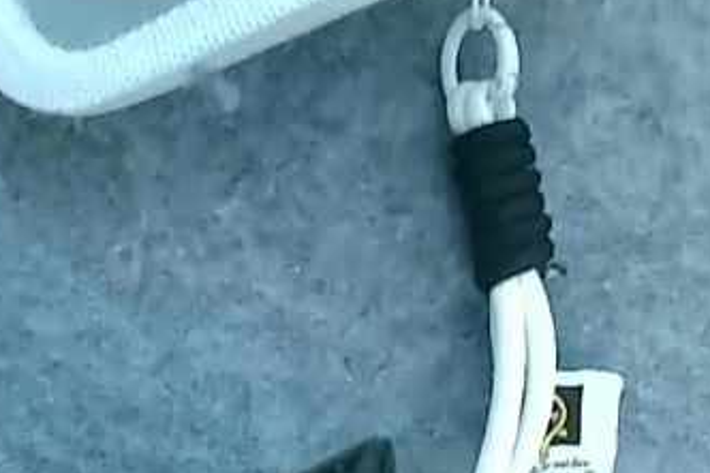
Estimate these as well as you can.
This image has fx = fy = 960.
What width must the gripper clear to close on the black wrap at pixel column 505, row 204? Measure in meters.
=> ~0.016 meters
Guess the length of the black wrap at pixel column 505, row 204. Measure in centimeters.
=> ~3.1 centimeters
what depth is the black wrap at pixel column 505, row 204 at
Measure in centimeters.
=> ~19.3 centimeters
